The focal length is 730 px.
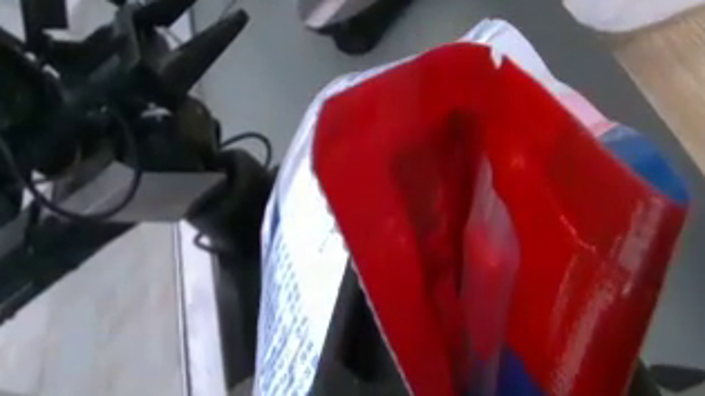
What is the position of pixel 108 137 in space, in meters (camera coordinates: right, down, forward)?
(-0.179, -0.045, 0.548)

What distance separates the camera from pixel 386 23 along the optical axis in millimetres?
2154

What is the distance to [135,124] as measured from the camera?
0.552 meters

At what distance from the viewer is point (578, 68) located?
1508mm

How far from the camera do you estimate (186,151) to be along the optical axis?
0.580 metres

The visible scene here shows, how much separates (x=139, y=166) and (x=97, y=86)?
6.6 centimetres

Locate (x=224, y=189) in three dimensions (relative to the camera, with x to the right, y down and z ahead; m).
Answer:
(-0.106, -0.008, 0.620)

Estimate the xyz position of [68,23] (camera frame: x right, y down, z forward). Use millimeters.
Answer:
(-208, -128, 547)

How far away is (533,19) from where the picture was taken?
5.560 feet

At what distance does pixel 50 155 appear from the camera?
1.770 ft

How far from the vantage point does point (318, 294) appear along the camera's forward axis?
121 millimetres

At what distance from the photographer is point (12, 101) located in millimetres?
511

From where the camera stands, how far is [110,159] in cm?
55.3
